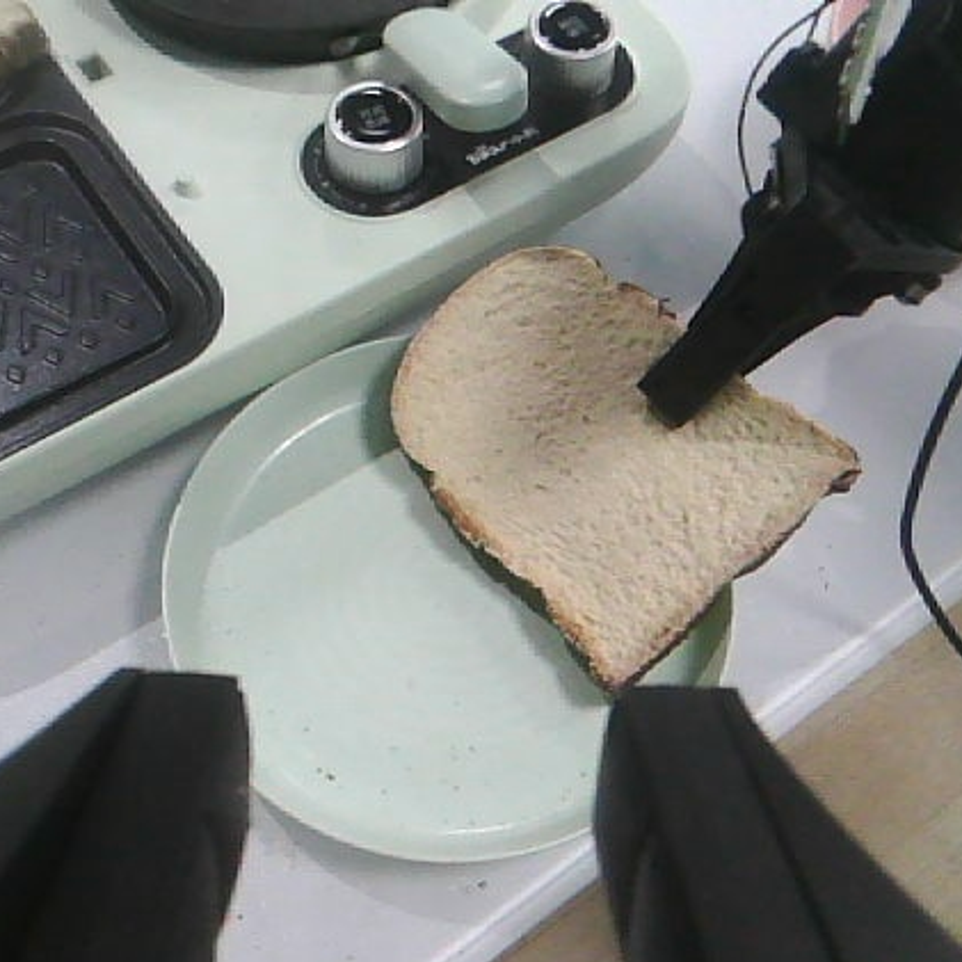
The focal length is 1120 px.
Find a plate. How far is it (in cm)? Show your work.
Location: (426, 718)
Opposite edges: (240, 416), (490, 857)
Apparent size = √((490 - 240)² + (857 - 416)²) = 507 px
Physical size ≈ 16.6 cm
Depth = focal length · physical size / apparent size = 1120 · 16.6 / 507 = 36.7 cm
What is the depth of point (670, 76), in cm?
41.8
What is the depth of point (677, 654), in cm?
36.6
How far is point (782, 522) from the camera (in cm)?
34.8
